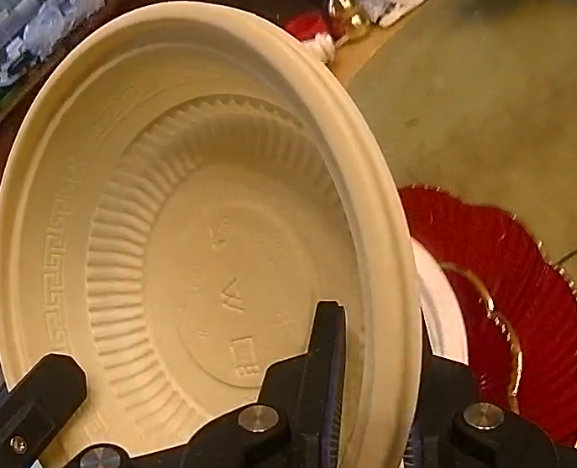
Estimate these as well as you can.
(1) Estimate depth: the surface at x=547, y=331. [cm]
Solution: 18.3 cm or so.
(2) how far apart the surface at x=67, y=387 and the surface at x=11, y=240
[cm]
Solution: About 5.1 cm, straight-line.
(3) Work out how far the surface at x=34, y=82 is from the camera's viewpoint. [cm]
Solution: It's about 101.3 cm away.
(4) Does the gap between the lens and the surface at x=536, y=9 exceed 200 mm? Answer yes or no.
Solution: Yes.
